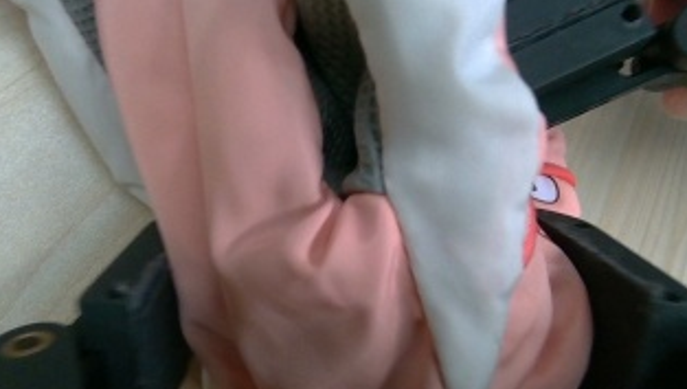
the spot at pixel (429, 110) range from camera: 60 mm
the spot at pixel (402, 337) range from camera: 65 mm
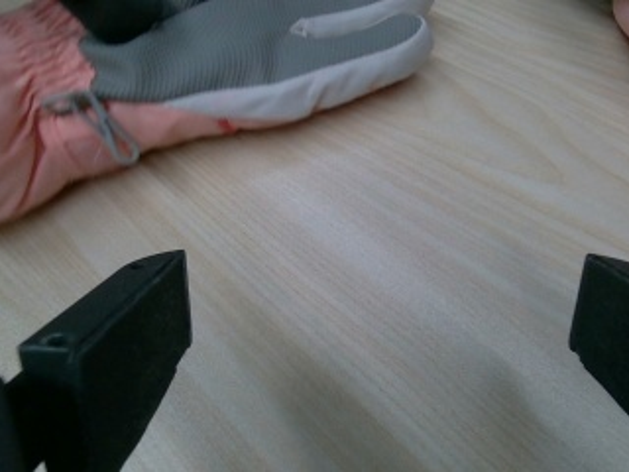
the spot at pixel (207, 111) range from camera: 156 mm
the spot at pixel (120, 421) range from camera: 67 mm
